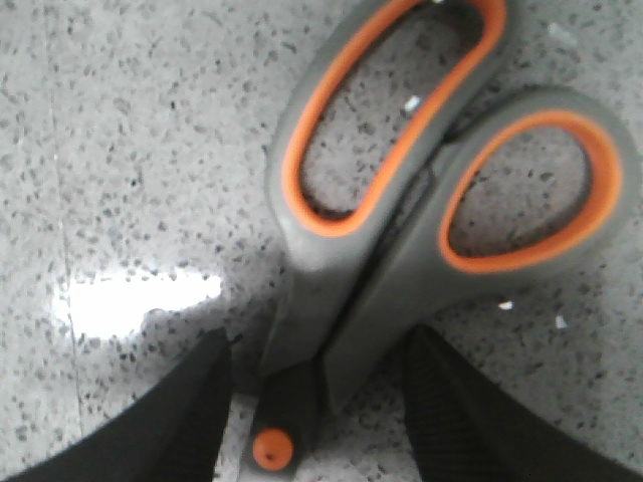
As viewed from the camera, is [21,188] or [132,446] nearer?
[132,446]

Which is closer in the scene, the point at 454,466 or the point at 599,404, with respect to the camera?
the point at 454,466

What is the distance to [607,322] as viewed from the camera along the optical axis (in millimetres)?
123

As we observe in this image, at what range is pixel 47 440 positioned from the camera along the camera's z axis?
12.9 cm

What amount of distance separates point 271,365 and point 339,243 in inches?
1.35

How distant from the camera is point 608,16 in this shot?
117 millimetres

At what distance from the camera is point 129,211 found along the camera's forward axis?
0.124m

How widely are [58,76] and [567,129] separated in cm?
12.2

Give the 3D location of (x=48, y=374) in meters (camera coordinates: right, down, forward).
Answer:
(-0.071, 0.037, 0.128)

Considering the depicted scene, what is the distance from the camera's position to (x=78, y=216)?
125 mm

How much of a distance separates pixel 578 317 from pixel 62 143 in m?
0.135

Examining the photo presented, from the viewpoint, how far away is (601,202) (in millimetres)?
112

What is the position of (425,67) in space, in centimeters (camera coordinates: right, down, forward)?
(2.4, -3.9, 11.9)

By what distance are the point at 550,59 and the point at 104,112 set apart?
0.357ft

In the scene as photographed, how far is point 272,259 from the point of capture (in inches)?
4.91

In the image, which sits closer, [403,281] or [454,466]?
[454,466]

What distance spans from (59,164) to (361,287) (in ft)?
0.266

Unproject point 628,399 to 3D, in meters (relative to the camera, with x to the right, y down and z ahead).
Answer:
(0.076, 0.042, 0.125)

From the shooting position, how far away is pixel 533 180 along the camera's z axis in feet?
0.398

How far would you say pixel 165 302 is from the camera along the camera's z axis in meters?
0.126

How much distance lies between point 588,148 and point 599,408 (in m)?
0.065
